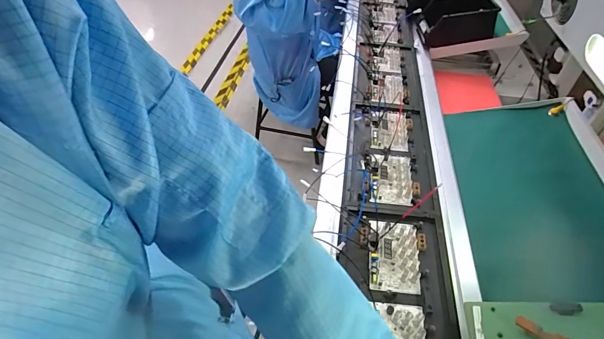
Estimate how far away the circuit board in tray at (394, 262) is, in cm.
64.7
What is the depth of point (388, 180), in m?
0.771
